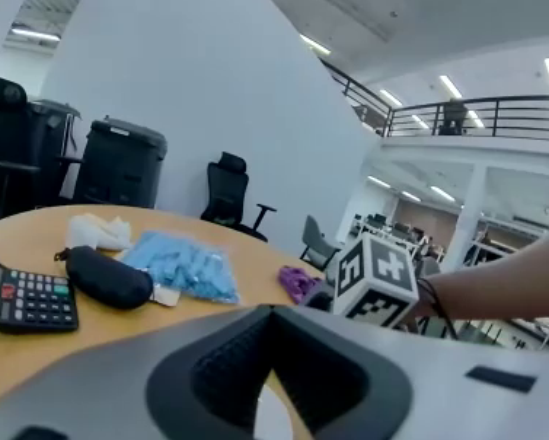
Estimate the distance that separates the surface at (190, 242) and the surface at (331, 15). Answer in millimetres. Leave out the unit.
4961

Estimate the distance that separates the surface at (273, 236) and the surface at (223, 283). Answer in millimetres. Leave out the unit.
2288

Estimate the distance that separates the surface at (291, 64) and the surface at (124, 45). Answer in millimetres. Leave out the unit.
1846

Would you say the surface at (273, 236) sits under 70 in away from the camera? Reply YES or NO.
NO

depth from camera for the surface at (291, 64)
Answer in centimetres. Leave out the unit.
223.0

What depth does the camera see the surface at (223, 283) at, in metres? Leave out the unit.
0.459

